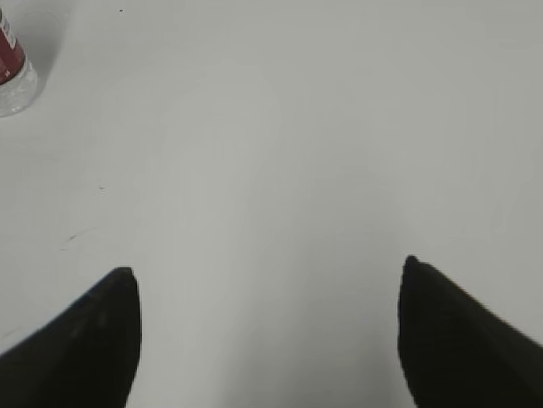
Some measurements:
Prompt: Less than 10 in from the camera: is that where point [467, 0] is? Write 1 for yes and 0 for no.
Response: 0

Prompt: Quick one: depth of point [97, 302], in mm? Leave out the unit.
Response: 99

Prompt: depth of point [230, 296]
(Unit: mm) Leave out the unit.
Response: 340

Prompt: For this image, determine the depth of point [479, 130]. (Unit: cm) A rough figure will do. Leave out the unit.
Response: 41

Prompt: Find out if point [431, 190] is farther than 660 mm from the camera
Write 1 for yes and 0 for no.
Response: 0

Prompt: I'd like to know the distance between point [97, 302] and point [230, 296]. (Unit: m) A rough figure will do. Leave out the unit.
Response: 0.24

